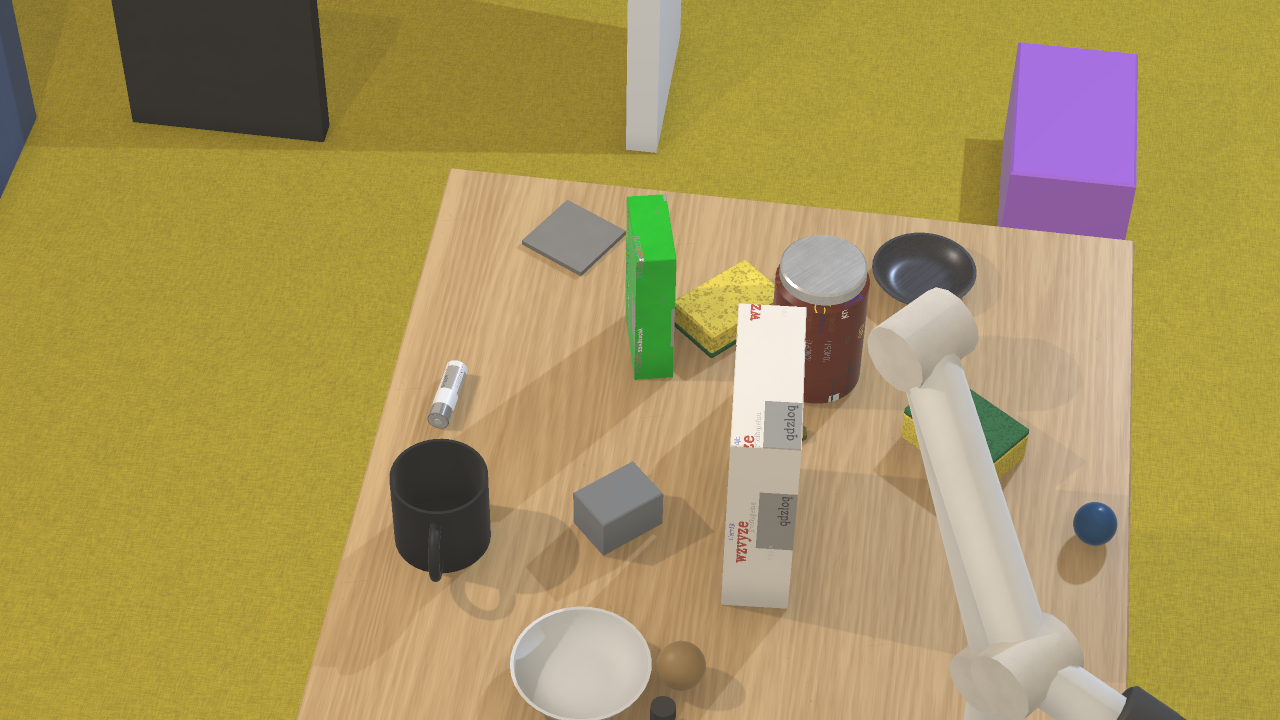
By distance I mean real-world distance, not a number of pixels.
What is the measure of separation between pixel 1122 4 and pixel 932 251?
1839 millimetres

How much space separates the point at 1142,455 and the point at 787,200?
699mm

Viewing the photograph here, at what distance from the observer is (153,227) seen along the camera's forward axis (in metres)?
3.889

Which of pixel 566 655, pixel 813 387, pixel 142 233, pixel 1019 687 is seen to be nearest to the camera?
pixel 1019 687

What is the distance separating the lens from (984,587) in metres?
1.830

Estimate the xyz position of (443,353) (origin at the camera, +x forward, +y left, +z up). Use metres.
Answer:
(2.487, 0.190, 0.006)

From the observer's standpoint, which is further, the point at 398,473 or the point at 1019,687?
the point at 398,473

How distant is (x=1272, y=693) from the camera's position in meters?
3.331

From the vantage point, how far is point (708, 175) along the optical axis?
13.068 feet

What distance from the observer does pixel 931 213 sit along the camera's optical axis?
3.932m

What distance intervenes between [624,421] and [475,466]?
187 mm

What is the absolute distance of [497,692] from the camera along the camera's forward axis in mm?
2217

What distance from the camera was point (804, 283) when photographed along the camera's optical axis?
2348 millimetres

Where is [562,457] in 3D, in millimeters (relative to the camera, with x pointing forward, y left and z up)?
(2399, 72, -91)

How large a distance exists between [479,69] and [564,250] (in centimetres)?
162.0

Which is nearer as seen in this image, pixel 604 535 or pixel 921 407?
pixel 921 407

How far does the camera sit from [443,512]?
224.4 centimetres
